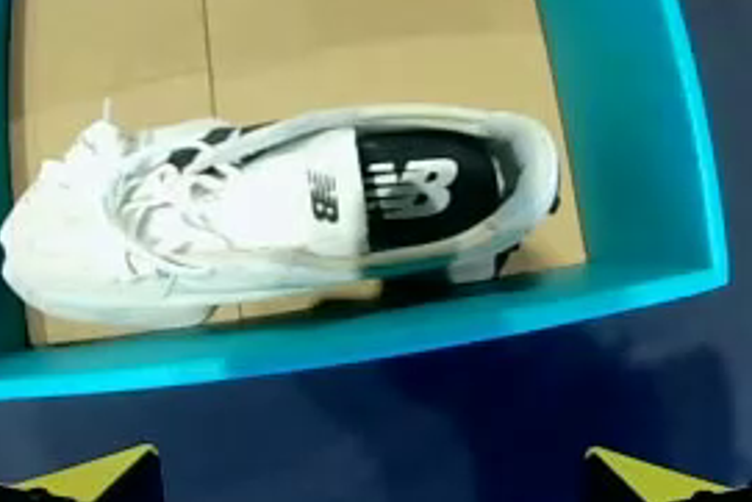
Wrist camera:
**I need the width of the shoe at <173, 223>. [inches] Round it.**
3 in

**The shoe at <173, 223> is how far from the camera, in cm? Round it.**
25 cm

